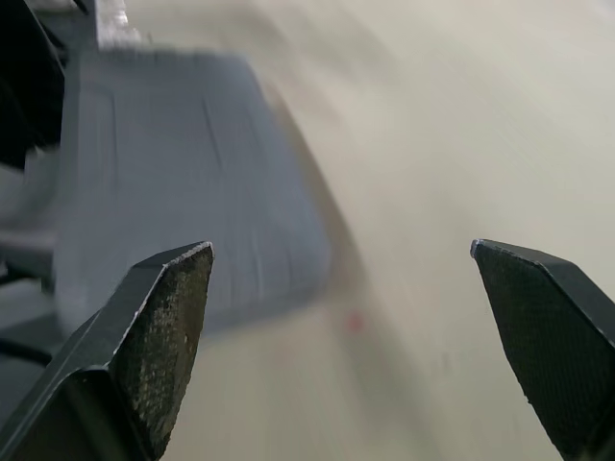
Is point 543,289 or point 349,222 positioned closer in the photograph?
point 543,289

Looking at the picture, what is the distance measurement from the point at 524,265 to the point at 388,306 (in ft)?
0.40

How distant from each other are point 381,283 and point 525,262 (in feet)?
0.41

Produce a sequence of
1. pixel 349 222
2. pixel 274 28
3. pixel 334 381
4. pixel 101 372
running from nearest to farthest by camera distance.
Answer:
pixel 101 372 → pixel 334 381 → pixel 349 222 → pixel 274 28

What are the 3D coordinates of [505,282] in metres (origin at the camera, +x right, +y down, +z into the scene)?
(0.045, 0.012, 0.085)

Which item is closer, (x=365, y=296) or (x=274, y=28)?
(x=365, y=296)

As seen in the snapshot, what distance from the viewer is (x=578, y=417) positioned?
0.206 feet

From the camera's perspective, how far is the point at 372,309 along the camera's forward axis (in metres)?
0.20

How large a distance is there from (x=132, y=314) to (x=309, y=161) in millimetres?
200

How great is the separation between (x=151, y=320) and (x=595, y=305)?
2.98 inches

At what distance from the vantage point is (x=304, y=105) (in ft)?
0.96

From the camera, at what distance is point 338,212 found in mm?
225

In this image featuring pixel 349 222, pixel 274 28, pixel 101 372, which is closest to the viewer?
pixel 101 372

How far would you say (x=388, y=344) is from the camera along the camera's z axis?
18.7 cm

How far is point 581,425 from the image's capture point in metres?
0.06

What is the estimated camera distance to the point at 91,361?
0.05m

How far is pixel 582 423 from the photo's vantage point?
6.2 centimetres

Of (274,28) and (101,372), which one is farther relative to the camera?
(274,28)

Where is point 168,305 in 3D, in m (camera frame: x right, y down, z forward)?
(-0.026, 0.014, 0.070)

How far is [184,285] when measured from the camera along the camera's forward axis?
7.9 centimetres

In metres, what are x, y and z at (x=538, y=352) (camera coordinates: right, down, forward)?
(0.045, 0.024, 0.073)
